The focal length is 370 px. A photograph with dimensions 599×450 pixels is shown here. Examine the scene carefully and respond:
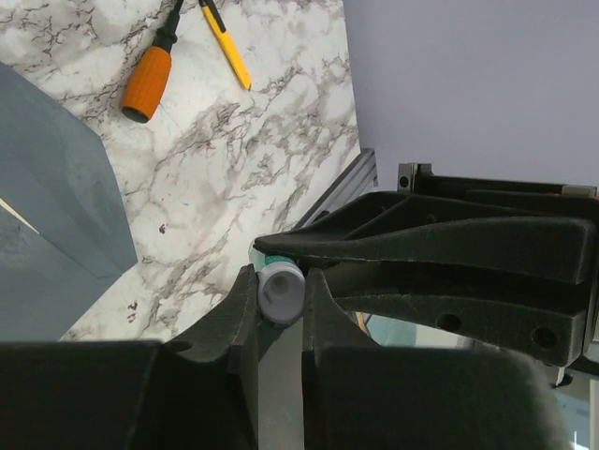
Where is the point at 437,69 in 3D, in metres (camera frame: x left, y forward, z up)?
(-0.224, 0.605, 0.265)

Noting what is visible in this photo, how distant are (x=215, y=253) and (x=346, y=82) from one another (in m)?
0.397

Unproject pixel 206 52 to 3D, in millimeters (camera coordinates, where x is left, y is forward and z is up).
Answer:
(100, 376, 182)

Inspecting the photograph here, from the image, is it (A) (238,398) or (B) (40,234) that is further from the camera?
(B) (40,234)

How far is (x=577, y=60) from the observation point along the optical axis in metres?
0.507

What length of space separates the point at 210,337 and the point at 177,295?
34.6 centimetres

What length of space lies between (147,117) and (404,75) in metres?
0.485

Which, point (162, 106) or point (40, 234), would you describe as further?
point (162, 106)

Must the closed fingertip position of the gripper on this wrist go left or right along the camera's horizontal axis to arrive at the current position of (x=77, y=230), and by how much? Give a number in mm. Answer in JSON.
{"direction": "left", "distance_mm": 175}

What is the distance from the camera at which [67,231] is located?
11.36 inches

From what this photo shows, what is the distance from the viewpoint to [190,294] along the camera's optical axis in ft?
1.365

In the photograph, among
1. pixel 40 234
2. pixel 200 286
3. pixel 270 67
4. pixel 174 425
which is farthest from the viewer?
pixel 270 67

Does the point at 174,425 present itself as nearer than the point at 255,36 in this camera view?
Yes

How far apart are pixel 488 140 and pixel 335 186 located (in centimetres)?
27.7

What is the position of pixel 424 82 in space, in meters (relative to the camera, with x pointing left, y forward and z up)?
(-0.210, 0.628, 0.252)

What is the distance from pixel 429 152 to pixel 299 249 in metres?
0.623

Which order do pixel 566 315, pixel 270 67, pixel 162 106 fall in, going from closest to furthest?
pixel 566 315
pixel 162 106
pixel 270 67

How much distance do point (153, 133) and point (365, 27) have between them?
1.475 feet

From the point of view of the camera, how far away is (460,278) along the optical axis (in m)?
0.153

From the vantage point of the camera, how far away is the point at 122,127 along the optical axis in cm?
31.5

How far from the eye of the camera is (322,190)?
0.633 m

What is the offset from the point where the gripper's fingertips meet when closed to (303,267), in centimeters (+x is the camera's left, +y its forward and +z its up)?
(-0.7, 1.1, 0.2)

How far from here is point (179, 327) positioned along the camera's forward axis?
1.343ft

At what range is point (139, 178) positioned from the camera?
1.108ft

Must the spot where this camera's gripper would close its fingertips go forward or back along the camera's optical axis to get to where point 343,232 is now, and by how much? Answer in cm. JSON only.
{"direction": "forward", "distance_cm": 2.7}

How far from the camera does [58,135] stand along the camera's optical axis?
26.6 cm

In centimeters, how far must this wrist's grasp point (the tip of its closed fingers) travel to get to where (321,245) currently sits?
1.9
